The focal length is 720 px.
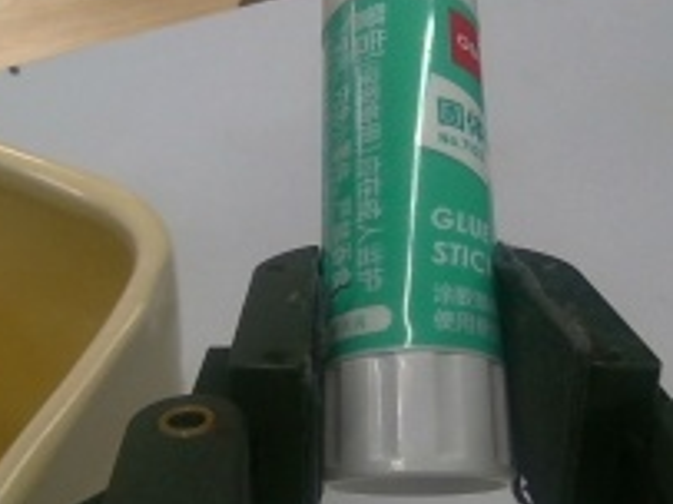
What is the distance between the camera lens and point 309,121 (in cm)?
31.5

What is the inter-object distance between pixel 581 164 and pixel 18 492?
283mm

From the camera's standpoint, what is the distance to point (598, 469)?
0.071m

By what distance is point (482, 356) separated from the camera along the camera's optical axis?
0.080 metres

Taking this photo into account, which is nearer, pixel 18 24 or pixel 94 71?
pixel 94 71

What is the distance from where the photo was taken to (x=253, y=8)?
0.367 meters

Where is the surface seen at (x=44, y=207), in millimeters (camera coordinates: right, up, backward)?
(-51, 8, -127)

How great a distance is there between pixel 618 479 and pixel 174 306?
7.6 centimetres

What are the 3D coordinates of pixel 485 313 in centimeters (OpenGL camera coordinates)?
(1.7, -0.7, -8.3)

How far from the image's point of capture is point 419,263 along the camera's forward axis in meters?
0.081

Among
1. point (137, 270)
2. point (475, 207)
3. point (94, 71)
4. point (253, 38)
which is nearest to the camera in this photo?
point (475, 207)

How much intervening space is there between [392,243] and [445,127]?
1.7 centimetres

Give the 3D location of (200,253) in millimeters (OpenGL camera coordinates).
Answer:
(-49, -1, -260)

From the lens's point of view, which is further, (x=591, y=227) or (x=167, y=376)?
(x=591, y=227)

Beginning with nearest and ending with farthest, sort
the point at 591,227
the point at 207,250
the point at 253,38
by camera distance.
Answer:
1. the point at 207,250
2. the point at 591,227
3. the point at 253,38

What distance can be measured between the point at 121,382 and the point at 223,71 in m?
0.246

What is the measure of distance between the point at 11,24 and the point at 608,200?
0.298 m

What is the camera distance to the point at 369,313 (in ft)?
0.262

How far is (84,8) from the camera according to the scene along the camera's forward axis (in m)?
0.381

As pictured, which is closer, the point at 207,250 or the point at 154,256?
the point at 154,256

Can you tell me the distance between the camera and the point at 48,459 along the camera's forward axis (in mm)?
92

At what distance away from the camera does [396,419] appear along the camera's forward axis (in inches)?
2.92

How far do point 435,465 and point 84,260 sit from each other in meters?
0.085
